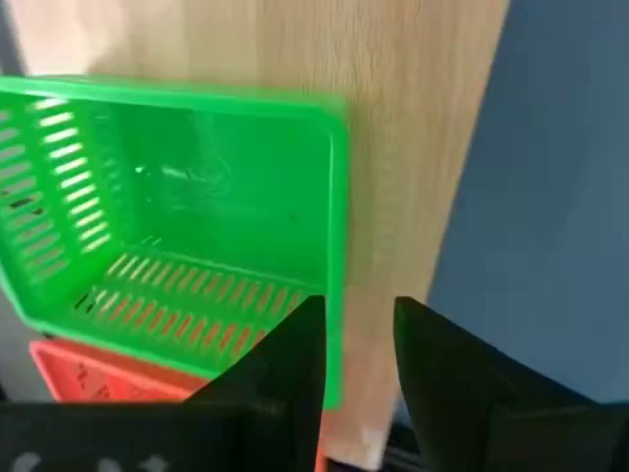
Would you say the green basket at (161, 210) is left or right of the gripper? left
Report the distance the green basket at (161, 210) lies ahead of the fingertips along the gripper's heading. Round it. roughly 14cm
